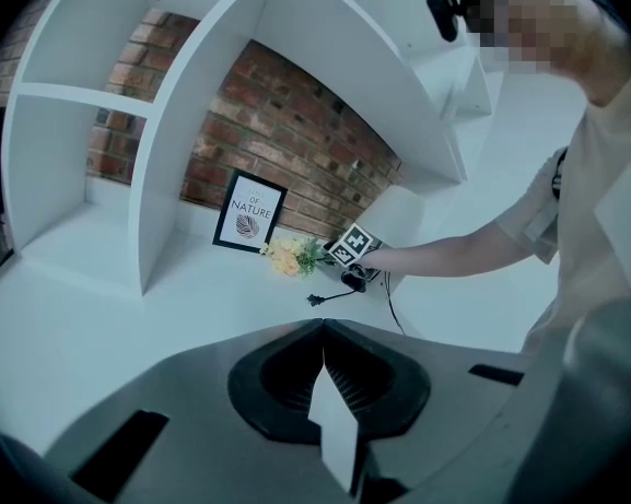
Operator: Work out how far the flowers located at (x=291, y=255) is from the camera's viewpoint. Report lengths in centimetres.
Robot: 42.1
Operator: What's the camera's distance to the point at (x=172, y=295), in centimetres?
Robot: 21.8
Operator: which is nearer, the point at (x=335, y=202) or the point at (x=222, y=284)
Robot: point at (x=222, y=284)
